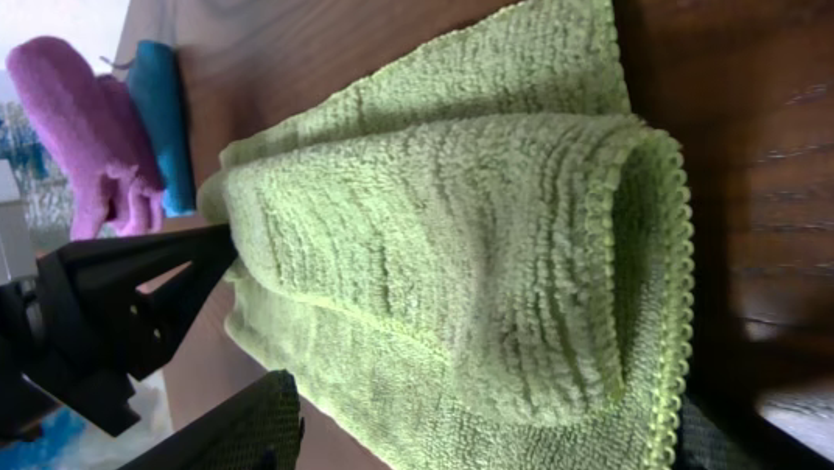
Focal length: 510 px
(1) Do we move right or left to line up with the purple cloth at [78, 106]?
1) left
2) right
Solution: 1
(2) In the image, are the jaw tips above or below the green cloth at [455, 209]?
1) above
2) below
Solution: 2
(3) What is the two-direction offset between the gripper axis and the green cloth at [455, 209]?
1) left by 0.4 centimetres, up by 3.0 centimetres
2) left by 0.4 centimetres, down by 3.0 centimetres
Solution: 1
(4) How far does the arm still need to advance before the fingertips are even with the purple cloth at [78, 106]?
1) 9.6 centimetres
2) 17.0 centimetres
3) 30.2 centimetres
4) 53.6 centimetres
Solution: 3
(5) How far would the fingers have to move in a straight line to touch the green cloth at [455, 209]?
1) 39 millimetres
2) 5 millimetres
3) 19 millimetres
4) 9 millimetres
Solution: 1
